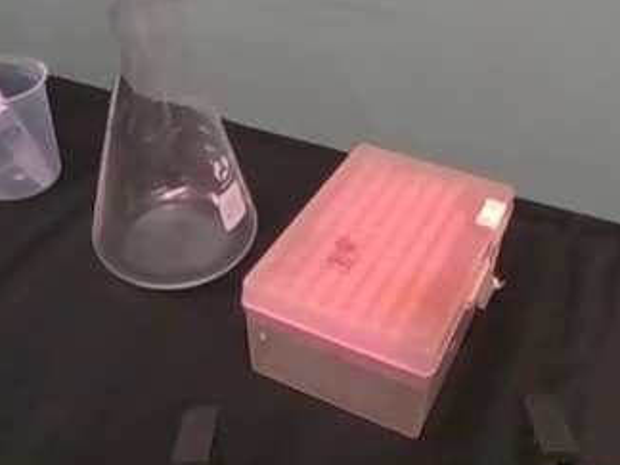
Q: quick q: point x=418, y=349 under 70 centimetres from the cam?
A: Yes
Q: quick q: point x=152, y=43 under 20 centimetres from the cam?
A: No
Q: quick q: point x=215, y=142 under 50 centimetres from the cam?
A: Yes
